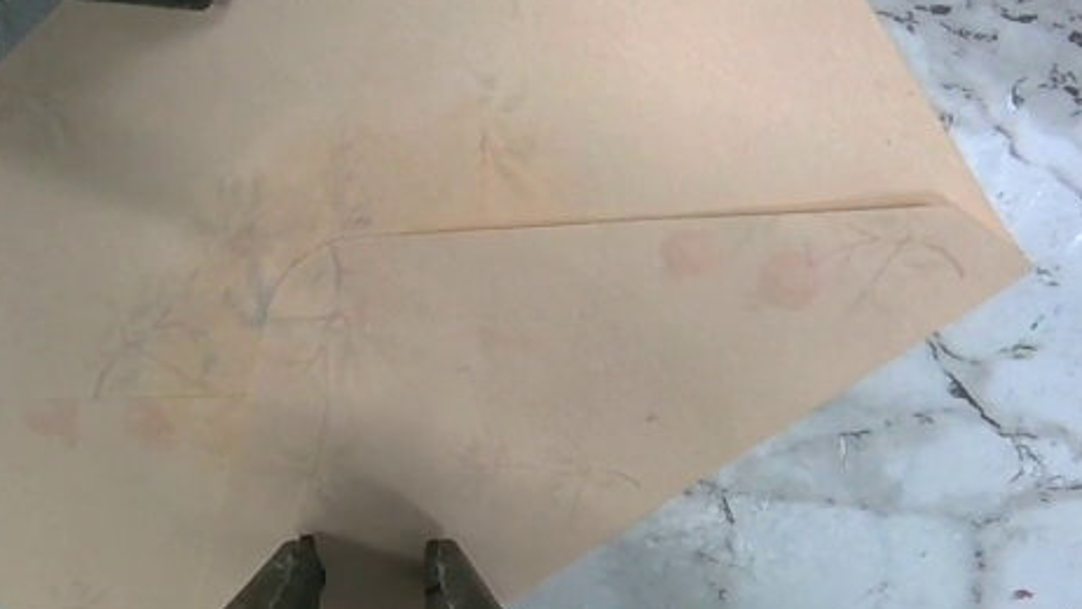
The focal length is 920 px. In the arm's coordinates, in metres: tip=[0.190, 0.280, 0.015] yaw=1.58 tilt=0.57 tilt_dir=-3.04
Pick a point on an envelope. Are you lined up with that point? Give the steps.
Envelope: at (22, 336)
Going straight down, the gripper lands at: (373, 553)
Error right in the image: about -0.054 m
Error up in the image: about 0.037 m
Image right, in the arm's axes = (cos(yaw), sin(yaw)) = (cos(1.58), sin(1.58)) = (-0.009, 1.000)
Image up, in the arm's axes = (-sin(yaw), cos(yaw)) = (-1.000, -0.009)
Move = error right * image right + error up * image up = -0.054 * (-0.009, 1.000) + 0.037 * (-1.000, -0.009) = (-0.037, -0.054) m
New position = tip + move = (0.190, 0.280) + (-0.037, -0.054) = (0.153, 0.226) m
Length of the move = sqrt((-0.037)^2 + (-0.054)^2) = 0.065 m
Lined up (within 0.02 m)? 0.065 >= 0.02, so no
